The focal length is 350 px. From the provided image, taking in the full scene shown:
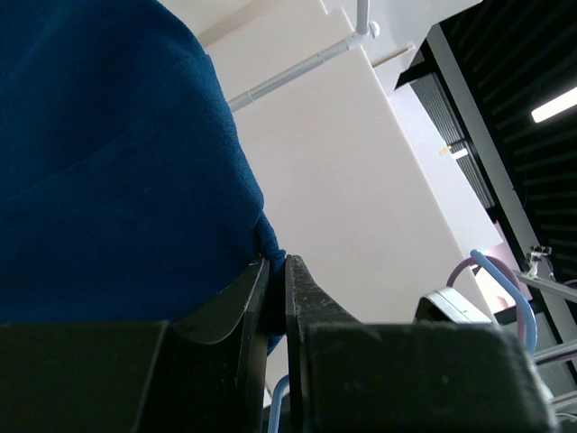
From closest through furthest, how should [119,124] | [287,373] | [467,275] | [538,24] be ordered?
[287,373] → [119,124] → [467,275] → [538,24]

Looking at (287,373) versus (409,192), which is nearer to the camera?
(287,373)

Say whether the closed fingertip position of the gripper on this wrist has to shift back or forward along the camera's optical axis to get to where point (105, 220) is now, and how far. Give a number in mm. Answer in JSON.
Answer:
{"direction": "forward", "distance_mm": 23}

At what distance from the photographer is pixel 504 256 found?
3.74m

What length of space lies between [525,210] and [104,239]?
4310mm

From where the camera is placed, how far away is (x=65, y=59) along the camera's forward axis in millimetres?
169

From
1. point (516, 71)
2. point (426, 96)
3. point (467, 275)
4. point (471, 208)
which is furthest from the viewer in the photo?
point (426, 96)

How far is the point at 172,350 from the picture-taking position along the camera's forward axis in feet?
0.13

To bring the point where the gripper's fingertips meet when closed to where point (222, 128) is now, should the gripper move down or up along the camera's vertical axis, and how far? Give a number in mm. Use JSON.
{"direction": "up", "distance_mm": 57}

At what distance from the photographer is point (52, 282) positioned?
178 mm

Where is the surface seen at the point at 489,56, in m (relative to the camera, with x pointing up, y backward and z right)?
(1.456, -3.078, 1.755)

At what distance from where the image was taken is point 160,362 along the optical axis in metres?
0.04

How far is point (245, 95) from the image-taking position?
689mm

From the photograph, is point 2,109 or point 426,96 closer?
point 2,109

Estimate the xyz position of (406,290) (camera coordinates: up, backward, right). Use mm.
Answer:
(-155, -789, 258)

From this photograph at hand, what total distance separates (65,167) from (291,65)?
2.389 ft

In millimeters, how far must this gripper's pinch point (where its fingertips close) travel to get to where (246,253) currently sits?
14

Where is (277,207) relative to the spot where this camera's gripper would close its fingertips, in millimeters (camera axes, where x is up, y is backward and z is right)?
(50, -676, -26)

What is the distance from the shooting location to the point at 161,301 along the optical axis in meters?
0.17

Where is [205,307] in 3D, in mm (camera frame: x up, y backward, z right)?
(-22, -90, -22)

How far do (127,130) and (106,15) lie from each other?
51mm

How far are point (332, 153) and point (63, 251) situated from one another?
685mm

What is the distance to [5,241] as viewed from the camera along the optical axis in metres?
0.18

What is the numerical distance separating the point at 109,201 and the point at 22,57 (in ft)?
0.28

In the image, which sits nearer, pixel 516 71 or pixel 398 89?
pixel 398 89

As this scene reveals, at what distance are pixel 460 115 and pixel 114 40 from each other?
4.13 metres

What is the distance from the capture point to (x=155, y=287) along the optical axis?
0.565ft
